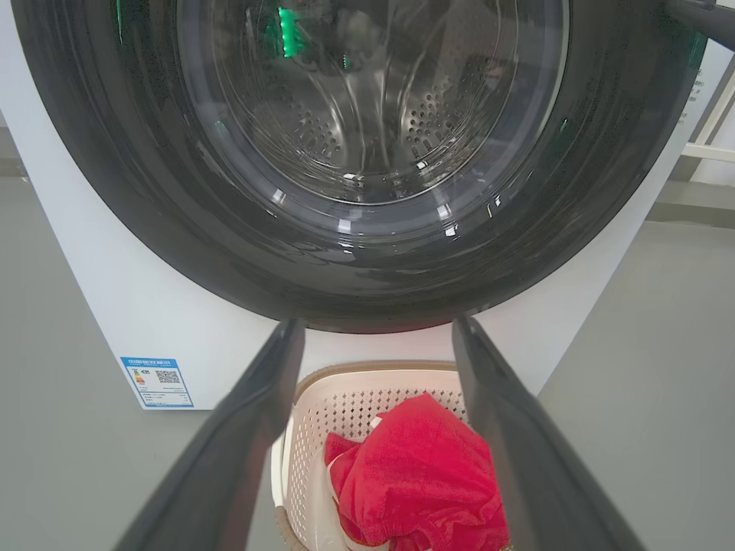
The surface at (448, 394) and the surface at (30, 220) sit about 1050 millimetres from each other.
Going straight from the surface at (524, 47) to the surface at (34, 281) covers 936 millimetres.
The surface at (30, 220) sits 890 millimetres from the camera.
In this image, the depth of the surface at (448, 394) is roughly 500 millimetres.
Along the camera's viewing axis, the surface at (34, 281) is 740 millimetres out.
